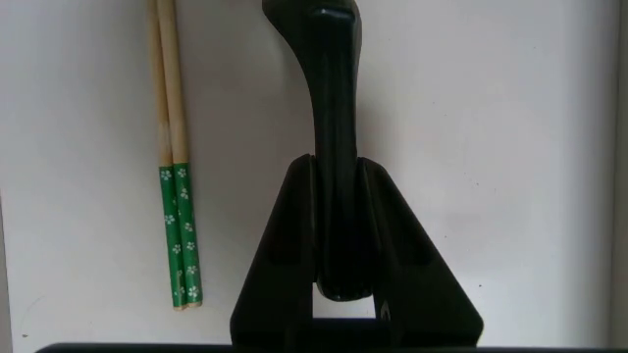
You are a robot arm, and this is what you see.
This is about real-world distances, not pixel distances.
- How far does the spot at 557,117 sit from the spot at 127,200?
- 24.5 centimeters
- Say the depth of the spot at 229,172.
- 18.0 centimeters
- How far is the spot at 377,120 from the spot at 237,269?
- 11.4 centimeters
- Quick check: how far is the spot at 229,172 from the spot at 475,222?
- 14.3 centimeters
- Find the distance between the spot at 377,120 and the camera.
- 17.4 centimeters
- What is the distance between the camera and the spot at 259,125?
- 17.7 centimeters
